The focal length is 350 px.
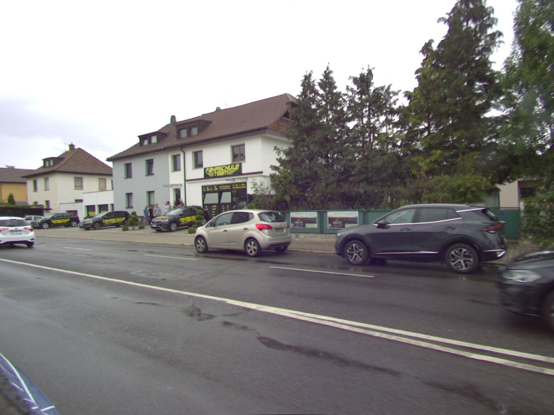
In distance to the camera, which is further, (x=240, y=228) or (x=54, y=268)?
(x=240, y=228)

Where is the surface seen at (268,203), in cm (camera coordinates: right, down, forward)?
(-38, -18, 1649)

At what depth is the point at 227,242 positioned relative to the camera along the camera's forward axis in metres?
12.4

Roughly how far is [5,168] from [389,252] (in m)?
74.7

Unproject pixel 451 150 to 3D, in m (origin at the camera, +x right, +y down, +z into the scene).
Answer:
(6.77, -2.13, 13.08)

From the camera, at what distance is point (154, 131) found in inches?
1302

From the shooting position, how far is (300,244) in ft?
46.2

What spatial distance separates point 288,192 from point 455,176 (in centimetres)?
677

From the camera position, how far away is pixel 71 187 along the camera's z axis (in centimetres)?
4515

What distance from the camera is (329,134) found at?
588 inches

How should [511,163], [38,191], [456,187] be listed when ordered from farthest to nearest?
[38,191], [511,163], [456,187]

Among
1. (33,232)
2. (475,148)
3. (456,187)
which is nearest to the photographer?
(456,187)

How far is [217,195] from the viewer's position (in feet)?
107

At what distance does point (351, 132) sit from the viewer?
15871 mm

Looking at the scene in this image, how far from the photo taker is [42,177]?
1813 inches

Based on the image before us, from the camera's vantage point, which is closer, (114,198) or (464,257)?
(464,257)

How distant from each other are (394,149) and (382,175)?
105 centimetres

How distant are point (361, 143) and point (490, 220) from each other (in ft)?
25.8

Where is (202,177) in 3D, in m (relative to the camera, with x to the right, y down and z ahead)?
(-5.85, -2.33, 27.80)

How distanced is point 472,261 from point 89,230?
29.5 metres

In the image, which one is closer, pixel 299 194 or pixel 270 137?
pixel 299 194

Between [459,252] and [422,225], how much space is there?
103 centimetres

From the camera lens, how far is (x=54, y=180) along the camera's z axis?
144 feet
